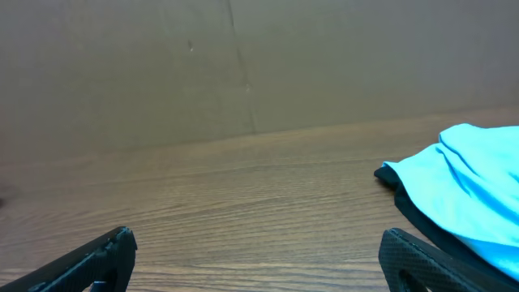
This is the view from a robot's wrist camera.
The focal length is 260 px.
If only the left half of the picture were blacked out, would the black garment at column 442, row 238 be mostly blacked out too? Answer: no
Where should a robot be, left or right of the blue fabric at column 460, row 177, to pull it away from the side edge of the picture it's nearest? Answer: left
